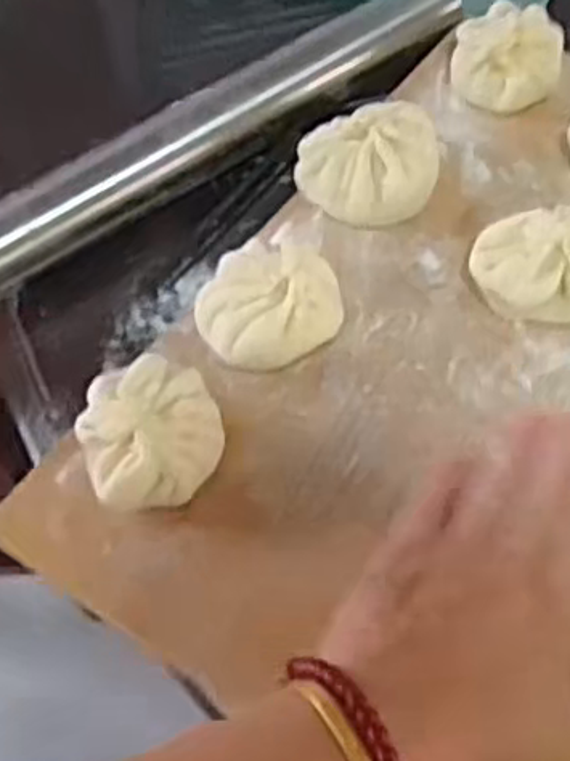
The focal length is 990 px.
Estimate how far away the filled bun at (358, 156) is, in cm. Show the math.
Edge pixels: (294, 168), (440, 168)
Actual size ≈ 6.5 cm
Size in the image = 440 - 294 = 146 px
Distance = focal length * actual size / size in the image = 990 * 6.5 / 146 = 44.1 cm
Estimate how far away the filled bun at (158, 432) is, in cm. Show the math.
Edge pixels: (149, 353), (149, 509)
Actual size ≈ 5.8 cm
Size in the image = 509 - 353 = 156 px
Distance = focal length * actual size / size in the image = 990 * 5.8 / 156 = 36.8 cm
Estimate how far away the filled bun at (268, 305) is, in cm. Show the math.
Edge pixels: (192, 309), (344, 309)
Actual size ≈ 6.1 cm
Size in the image = 344 - 192 = 152 px
Distance = focal length * actual size / size in the image = 990 * 6.1 / 152 = 39.7 cm
